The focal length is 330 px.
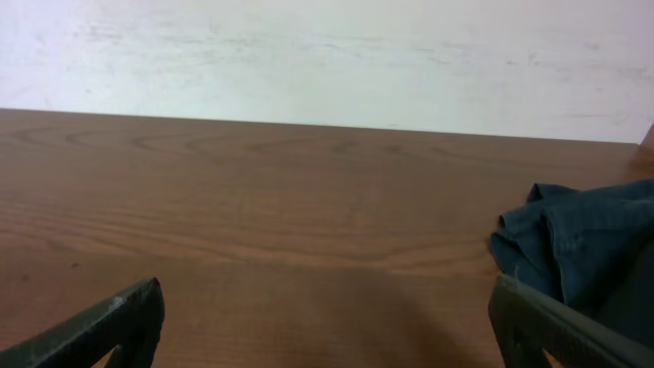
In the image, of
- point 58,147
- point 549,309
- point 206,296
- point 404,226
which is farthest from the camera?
point 58,147

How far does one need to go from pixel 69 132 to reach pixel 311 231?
0.481 metres

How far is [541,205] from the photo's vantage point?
14.61 inches

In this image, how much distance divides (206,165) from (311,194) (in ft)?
0.555

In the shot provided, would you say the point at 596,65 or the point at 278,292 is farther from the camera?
the point at 596,65

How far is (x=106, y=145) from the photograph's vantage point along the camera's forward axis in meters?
0.527

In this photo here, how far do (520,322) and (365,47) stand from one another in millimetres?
528

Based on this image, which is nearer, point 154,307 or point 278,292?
point 154,307

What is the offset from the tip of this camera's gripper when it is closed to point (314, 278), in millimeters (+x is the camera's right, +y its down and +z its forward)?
(-9, 57, 224)

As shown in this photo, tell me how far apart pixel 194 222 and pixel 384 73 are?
38.6 cm

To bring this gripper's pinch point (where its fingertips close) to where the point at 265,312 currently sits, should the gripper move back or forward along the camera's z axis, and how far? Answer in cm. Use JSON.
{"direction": "forward", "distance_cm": 19.1}

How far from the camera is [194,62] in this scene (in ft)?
1.869

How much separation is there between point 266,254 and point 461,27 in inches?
17.93

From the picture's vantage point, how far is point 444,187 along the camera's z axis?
0.460 meters

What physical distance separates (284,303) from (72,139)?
486mm

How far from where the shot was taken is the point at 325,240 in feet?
1.194

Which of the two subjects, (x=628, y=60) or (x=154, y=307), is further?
(x=628, y=60)

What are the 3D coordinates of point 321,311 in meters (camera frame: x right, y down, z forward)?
(-0.002, 0.112, 0.288)

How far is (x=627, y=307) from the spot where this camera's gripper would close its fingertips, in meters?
0.222

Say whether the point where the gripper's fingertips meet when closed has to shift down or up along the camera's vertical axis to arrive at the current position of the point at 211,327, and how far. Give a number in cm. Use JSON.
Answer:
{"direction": "down", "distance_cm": 8.5}

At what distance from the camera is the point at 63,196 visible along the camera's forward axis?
0.411 metres

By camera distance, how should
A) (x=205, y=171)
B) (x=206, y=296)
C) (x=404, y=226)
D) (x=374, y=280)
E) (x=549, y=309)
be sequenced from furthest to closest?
(x=205, y=171) → (x=404, y=226) → (x=374, y=280) → (x=206, y=296) → (x=549, y=309)

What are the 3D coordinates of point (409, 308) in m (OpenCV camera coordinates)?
(0.076, 0.112, 0.294)

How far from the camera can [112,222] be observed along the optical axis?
37.5 centimetres

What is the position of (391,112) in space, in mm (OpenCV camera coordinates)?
(122, -125, 598)

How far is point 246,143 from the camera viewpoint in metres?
0.548

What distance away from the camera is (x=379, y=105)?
1.944 ft
